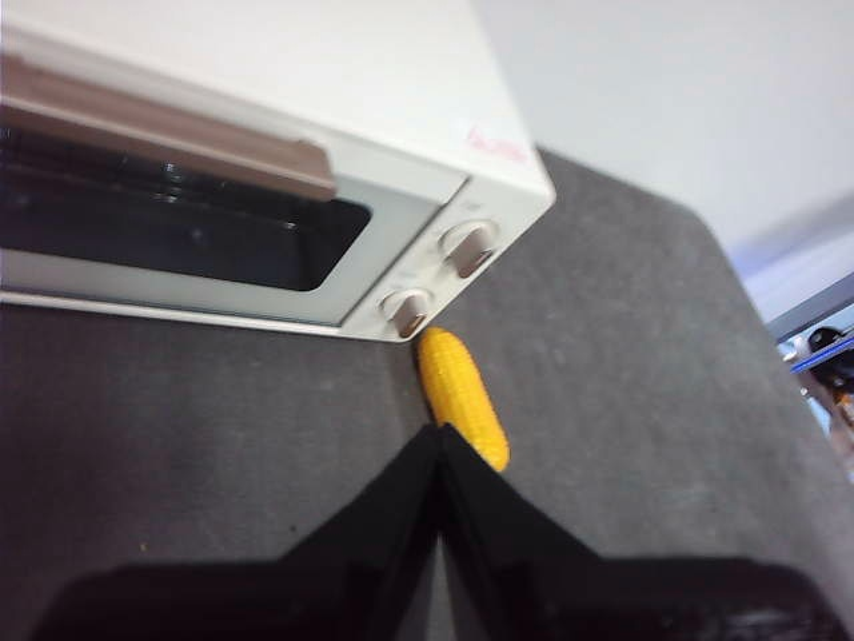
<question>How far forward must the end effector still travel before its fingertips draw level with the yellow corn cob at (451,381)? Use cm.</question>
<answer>Approx. 31.9 cm.</answer>
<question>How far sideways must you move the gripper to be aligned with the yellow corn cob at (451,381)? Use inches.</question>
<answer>Right: 0.4 in.</answer>
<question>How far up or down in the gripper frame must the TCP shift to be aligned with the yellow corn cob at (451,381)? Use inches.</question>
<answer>Down: 5.4 in.</answer>
